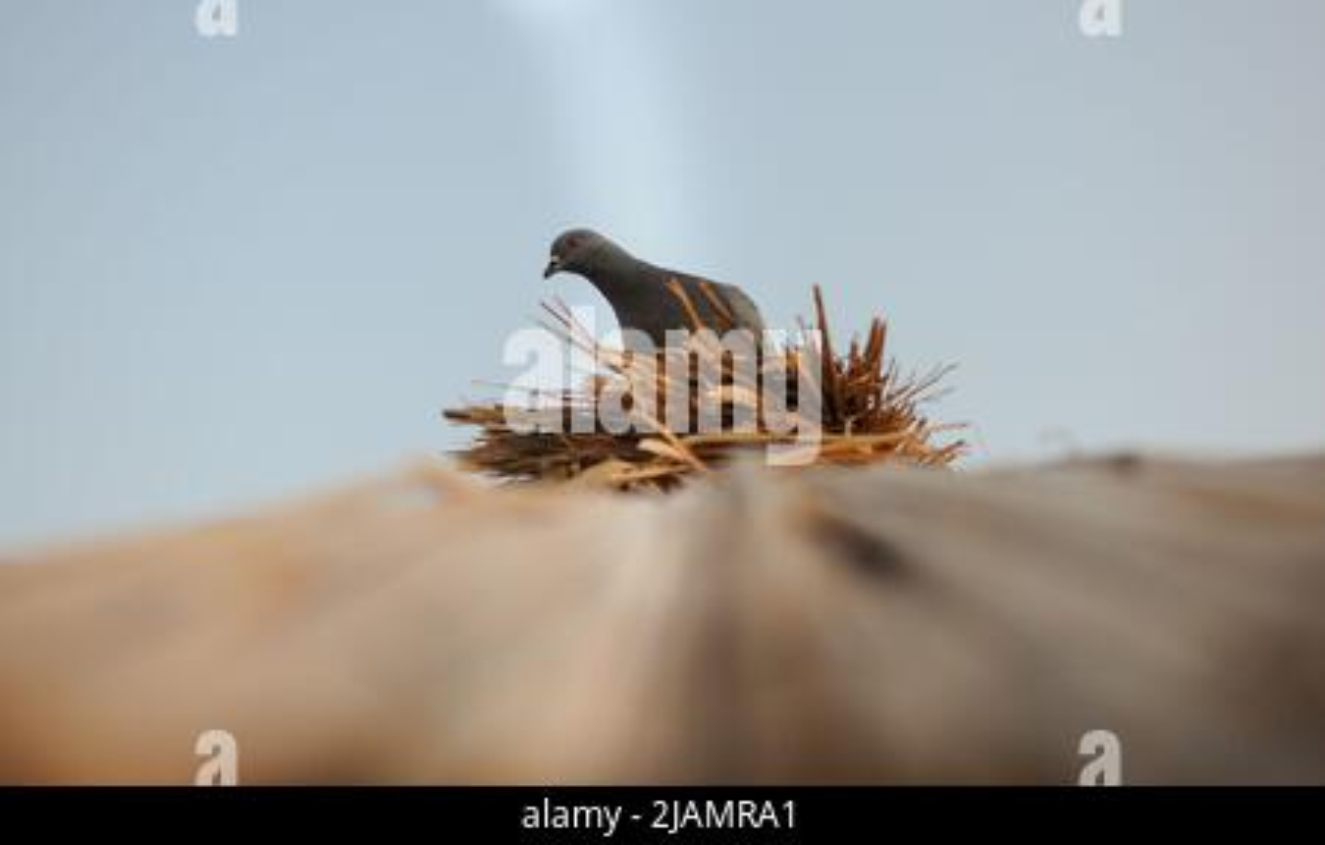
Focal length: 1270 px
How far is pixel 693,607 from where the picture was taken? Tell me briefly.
Seen from the camera, pixel 693,607 lies at a depth of 499 millimeters.

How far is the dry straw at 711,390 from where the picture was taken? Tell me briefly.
Seen from the camera, the dry straw at 711,390 lies at a depth of 1012 millimeters.

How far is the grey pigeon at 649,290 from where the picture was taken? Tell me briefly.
Seen from the camera, the grey pigeon at 649,290 lies at a depth of 1341 millimeters.

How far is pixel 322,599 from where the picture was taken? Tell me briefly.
Seen from the camera, pixel 322,599 lies at a depth of 498 millimeters.

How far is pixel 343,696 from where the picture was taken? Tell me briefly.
Seen from the camera, pixel 343,696 lies at a depth of 478 millimeters.

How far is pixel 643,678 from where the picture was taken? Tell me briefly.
Seen from the camera, pixel 643,678 lies at a depth of 486 millimeters.

